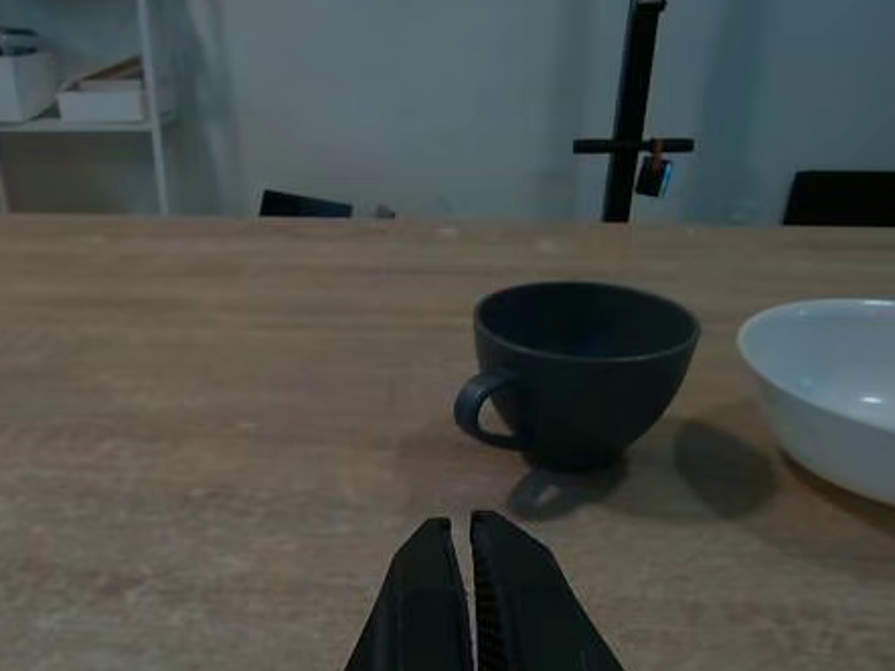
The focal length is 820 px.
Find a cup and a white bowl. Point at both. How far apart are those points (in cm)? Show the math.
Cup: pixel (547, 355), depth ≈ 30.3 cm
White bowl: pixel (893, 396), depth ≈ 37.6 cm
Difference across the image ≈ 17.6 cm
Depth difference = 37.6 − 30.3 = 7.3 cm
Distance = √(difference across the image² + depth difference²) = √(17.6² + 7.3²) = 19.1 cm
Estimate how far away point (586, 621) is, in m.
0.082
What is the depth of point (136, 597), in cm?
28.3
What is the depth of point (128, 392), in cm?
43.9
